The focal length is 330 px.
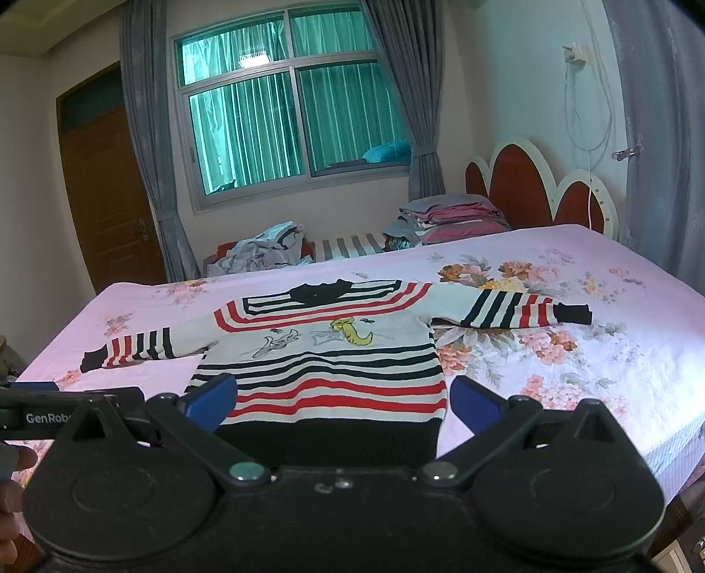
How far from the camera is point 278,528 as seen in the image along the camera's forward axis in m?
0.042

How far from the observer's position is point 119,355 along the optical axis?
61.6 cm

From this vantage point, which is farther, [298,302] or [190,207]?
[190,207]

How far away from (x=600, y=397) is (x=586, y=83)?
4.177ft

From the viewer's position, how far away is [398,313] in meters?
0.664

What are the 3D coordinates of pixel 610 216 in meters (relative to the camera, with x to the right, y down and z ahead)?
(0.995, -0.319, 0.918)

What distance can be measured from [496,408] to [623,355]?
1.767ft

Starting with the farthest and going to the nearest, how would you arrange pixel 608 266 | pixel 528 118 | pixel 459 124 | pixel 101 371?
pixel 459 124, pixel 528 118, pixel 608 266, pixel 101 371

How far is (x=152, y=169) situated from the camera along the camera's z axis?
1.851 metres

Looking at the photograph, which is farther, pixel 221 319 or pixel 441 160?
pixel 441 160

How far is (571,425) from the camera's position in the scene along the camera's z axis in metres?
0.066

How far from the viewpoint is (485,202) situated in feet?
4.881

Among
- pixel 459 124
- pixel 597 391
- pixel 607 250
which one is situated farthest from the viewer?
pixel 459 124

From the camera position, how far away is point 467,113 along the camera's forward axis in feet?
6.626

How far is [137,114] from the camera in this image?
1.658m

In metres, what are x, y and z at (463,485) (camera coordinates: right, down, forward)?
(0.023, 0.036, 0.054)

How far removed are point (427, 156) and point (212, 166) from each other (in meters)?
1.562

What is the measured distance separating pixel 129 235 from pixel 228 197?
861mm

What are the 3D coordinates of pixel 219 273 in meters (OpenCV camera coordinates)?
(-0.682, -0.143, 1.654)

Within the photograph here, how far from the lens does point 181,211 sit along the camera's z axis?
2135 millimetres

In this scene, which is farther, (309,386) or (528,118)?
(528,118)

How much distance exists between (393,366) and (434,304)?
0.719 ft

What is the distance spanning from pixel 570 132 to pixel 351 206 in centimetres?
153.2
